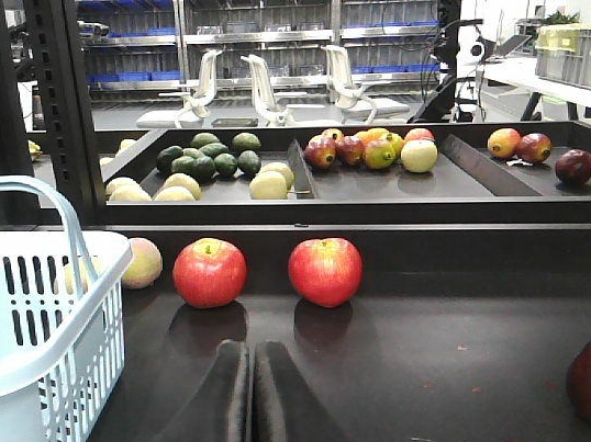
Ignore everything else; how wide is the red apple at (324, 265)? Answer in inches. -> 3.7in
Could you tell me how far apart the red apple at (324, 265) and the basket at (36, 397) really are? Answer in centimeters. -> 40.1cm
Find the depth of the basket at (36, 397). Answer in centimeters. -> 38.2cm
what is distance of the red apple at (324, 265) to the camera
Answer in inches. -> 27.2in
